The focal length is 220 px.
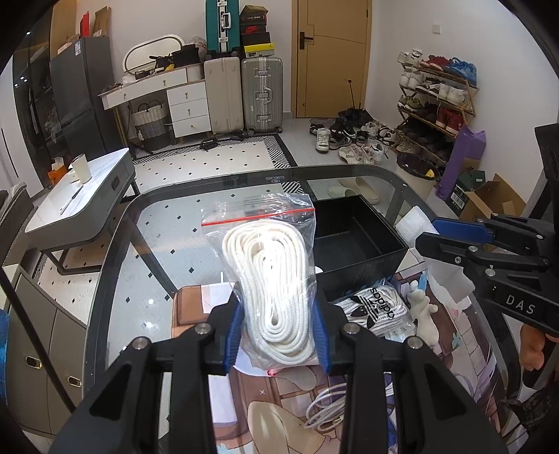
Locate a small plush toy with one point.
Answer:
(424, 314)

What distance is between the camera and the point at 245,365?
0.199 m

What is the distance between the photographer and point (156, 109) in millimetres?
1445

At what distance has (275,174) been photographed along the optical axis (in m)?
0.480

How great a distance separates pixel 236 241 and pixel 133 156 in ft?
7.247

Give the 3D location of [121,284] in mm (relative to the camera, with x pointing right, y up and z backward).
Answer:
(-268, -89, -288)

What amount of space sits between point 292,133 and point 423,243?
1.924 metres

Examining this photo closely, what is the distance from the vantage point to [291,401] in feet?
0.560

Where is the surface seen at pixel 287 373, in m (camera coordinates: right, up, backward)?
(0.009, -0.151, -0.193)

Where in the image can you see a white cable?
(325,408)

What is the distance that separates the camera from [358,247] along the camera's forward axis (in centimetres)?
31.8

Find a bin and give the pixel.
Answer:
(415, 171)

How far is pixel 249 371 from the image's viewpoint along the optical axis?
0.194m

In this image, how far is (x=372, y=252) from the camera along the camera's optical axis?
28.7 cm

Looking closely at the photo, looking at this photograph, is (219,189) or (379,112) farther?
(379,112)

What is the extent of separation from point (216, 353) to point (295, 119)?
2472mm

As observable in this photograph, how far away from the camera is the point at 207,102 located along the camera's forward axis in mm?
1503

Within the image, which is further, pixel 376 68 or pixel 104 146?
pixel 376 68

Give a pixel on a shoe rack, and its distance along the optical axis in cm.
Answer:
[436, 97], 95.6 cm

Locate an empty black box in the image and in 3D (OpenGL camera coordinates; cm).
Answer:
[356, 241], at (12.4, -1.4, -32.5)

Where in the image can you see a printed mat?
(454, 349)

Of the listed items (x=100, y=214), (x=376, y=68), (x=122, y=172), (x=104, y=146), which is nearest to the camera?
(x=100, y=214)

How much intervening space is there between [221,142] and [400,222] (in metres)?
1.831
